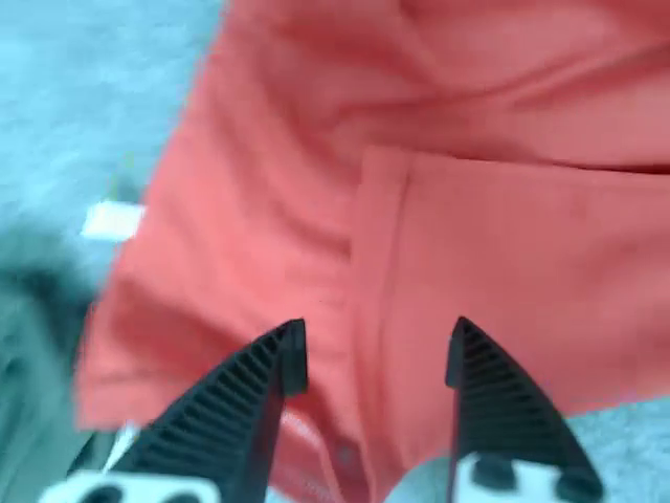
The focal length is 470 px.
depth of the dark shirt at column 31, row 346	18.9 centimetres
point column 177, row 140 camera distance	19.4 centimetres
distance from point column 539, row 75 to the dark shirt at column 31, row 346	22.4 centimetres
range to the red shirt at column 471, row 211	18.2 centimetres
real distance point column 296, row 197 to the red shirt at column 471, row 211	7.0 centimetres
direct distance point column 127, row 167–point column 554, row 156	17.3 centimetres
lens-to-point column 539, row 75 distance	17.9 centimetres
